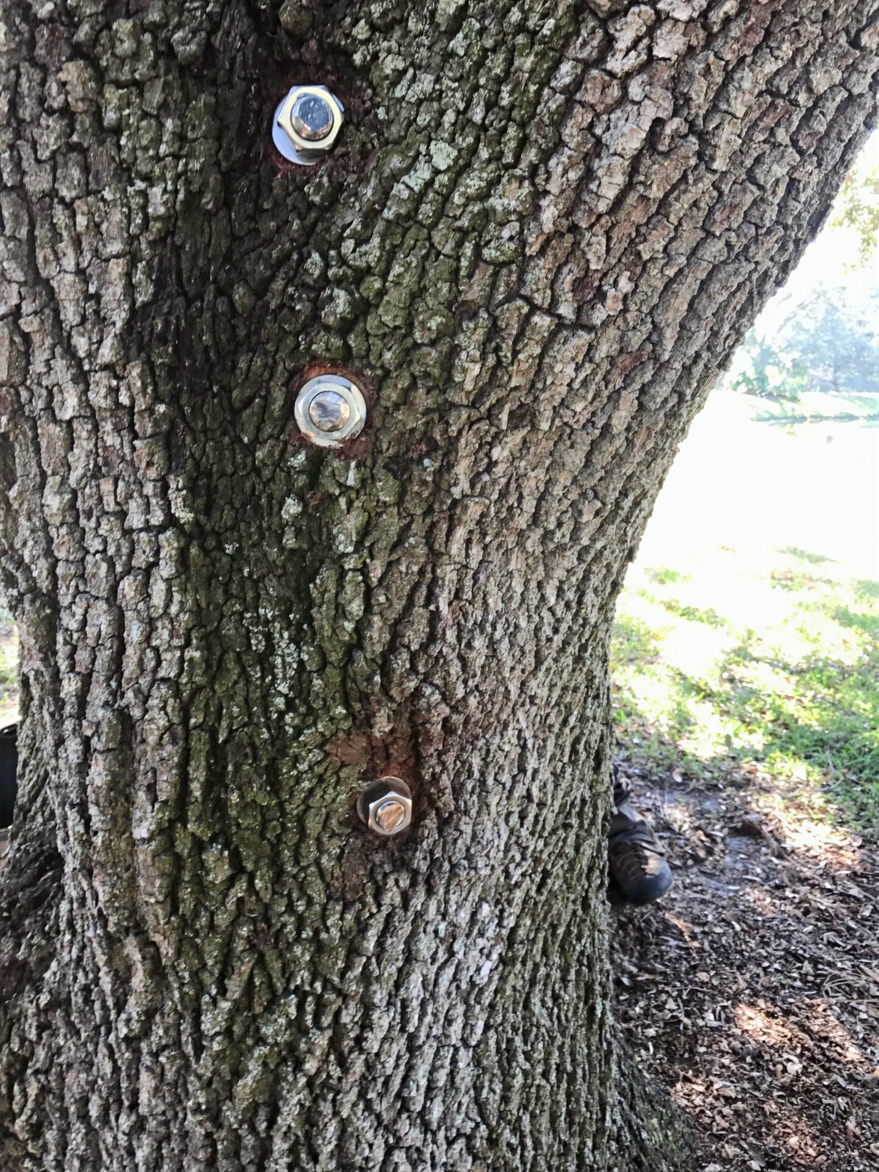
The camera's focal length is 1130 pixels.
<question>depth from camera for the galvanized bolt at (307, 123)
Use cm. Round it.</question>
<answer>84</answer>
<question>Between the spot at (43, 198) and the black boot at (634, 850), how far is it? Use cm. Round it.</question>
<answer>125</answer>
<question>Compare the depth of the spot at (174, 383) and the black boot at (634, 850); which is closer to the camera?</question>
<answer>spot at (174, 383)</answer>
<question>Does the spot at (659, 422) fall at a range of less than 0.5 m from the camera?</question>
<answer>no</answer>
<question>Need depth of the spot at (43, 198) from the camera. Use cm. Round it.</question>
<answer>86</answer>
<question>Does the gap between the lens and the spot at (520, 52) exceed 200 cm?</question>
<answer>no</answer>
